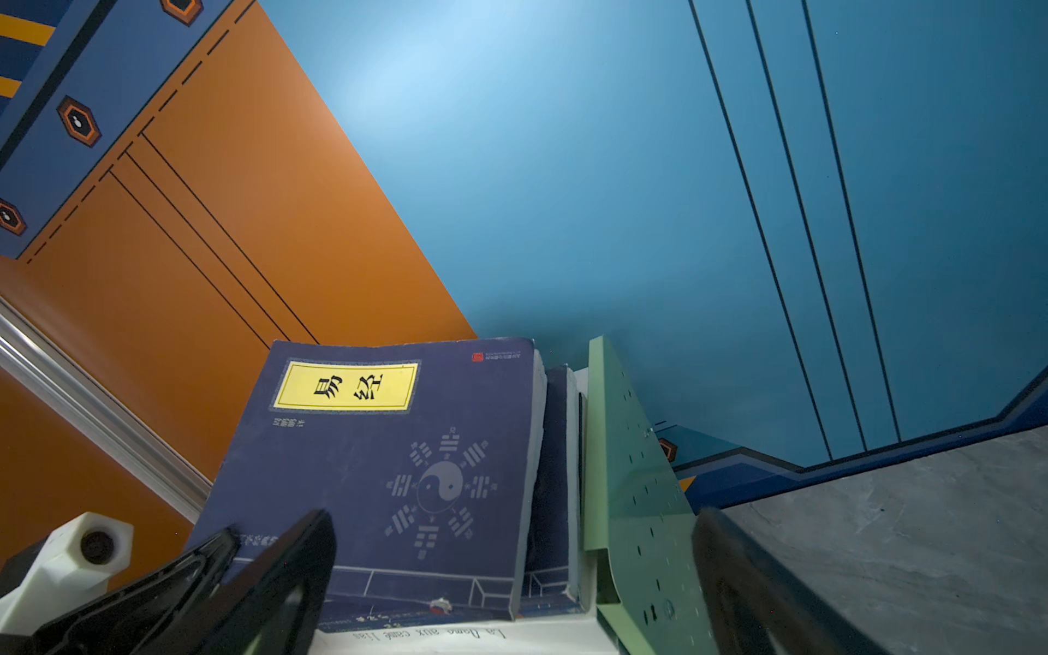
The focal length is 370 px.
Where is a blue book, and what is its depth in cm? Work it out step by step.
Location: (394, 435)
Edges: (213, 486), (534, 482)
Span in pixels = √((534 − 213)² + (486 − 482)²) = 321 px
True span ≈ 18.5 cm
Distance from the camera = focal length × true span / span in pixels = 370 × 18.5 / 321 = 21.3 cm
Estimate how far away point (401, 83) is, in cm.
35.1
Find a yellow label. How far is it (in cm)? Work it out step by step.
Location: (336, 387)
Edges: (345, 411), (346, 365)
Span in pixels = √((346 − 345)² + (411 − 365)²) = 46 px
True span ≈ 2.9 cm
Distance from the camera = focal length × true span / span in pixels = 370 × 2.9 / 46 = 23.3 cm
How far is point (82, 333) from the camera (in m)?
0.55
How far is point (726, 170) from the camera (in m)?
0.35
